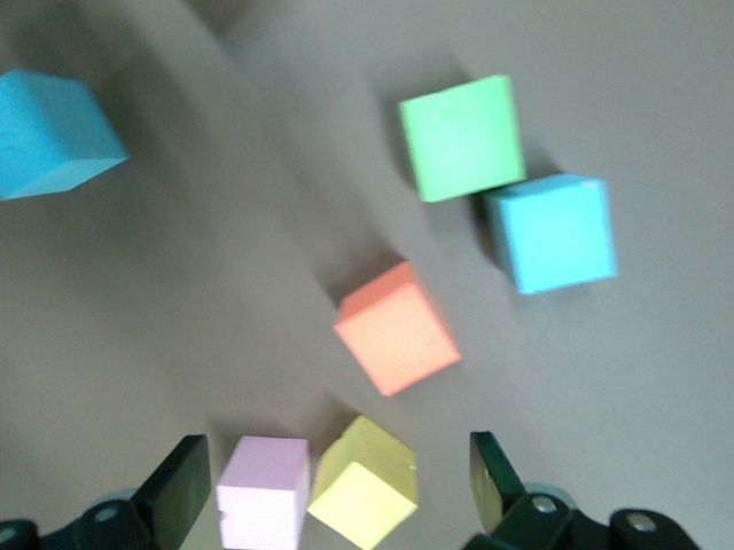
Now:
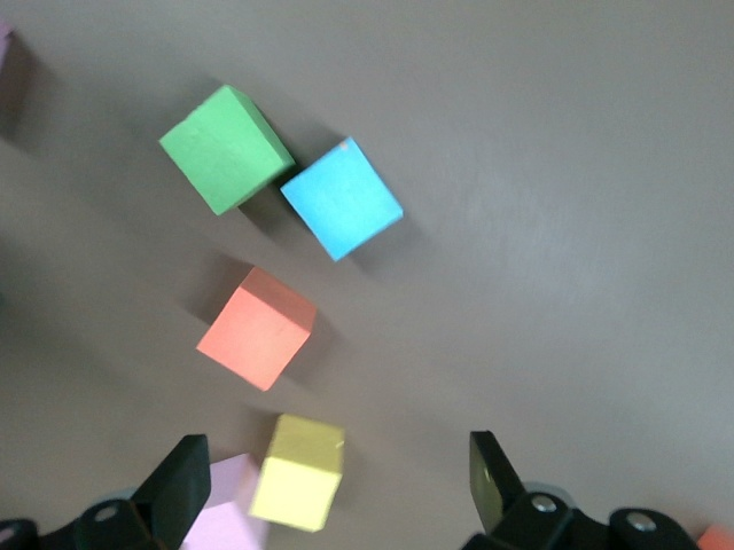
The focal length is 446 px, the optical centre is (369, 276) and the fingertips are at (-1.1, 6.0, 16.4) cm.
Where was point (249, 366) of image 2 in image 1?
[382, 365]
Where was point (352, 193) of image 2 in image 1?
[575, 236]
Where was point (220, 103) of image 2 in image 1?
[485, 91]
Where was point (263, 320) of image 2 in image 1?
[418, 327]
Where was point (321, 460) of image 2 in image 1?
[399, 481]
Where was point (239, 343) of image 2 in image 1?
[382, 339]
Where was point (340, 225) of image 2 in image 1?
[545, 262]
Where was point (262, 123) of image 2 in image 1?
[516, 128]
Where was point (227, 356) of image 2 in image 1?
[364, 348]
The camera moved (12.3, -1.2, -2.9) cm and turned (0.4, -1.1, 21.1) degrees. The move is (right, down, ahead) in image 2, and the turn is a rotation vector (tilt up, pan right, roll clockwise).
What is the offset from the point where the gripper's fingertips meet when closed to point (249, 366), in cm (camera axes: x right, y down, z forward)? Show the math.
Same point in image 1: (382, 365)
Lens distortion: small
Corrected for the turn = (382, 365) rotated by (-0.4, 1.1, -21.1) degrees = (422, 356)
Disparity in x = 422 − 249 = 173 px
Pixels from centre = 422 − 369 = 53 px
Depth = (focal length × move right − pixels from centre × move ahead) ÷ disparity = (446 × 12.3 − 53 × (-2.9)) ÷ 173 = (5485.8 − (-153.7)) ÷ 173 = 5639.5 ÷ 173 = 32.6 cm
Right of the camera = (x − centre x) × depth ÷ focal length = (249 − 369) × 32.6 ÷ 446 = -8.8 cm
Down from the camera = (y − centre y) × depth ÷ focal length = (366 − 276) × 32.6 ÷ 446 = 6.6 cm
From the fingertips = (right, down, depth) − fingertips = (-8.8, 6.6, 32.6) − (-1.1, 6.0, 16.4) = (-7.7, 0.6, 16.2) cm
Between the fingers? no
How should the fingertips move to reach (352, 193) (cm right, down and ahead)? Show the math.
Same point in image 1: (575, 236)
Lens distortion: small
Corrected for the turn = (575, 236) rotated by (-0.4, 1.1, -21.1) degrees = (557, 165)
Disparity in x = 557 − 352 = 205 px
Pixels from centre = 557 − 369 = 188 px
Depth = (focal length × move right − pixels from centre × move ahead) ÷ disparity = (446 × 12.3 − 188 × (-2.9)) ÷ 205 = (5485.8 − (-545.2)) ÷ 205 = 6031 ÷ 205 = 29.4 cm
Right of the camera = (x − centre x) × depth ÷ focal length = (352 − 369) × 29.4 ÷ 446 = -1.1 cm
Down from the camera = (y − centre y) × depth ÷ focal length = (193 − 276) × 29.4 ÷ 446 = -5.5 cm
From the fingertips = (right, down, depth) − fingertips = (-1.1, -5.5, 29.4) − (-1.1, 6.0, 16.4) = (0.0, -11.5, 13.0) cm
Between the fingers? no
